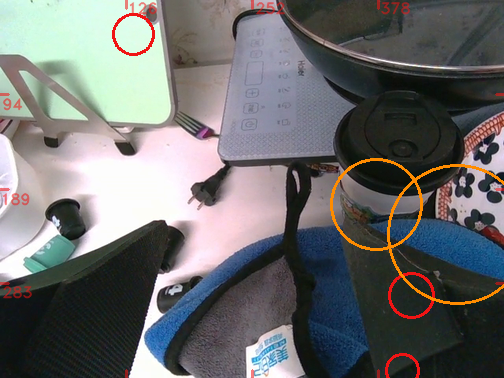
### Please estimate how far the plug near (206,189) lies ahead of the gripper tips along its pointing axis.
about 13.5 cm

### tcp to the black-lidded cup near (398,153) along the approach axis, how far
about 6.7 cm

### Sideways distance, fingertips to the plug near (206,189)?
4.6 cm left

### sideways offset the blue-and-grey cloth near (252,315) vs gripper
0.4 cm right

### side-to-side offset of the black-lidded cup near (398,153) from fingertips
10.0 cm right

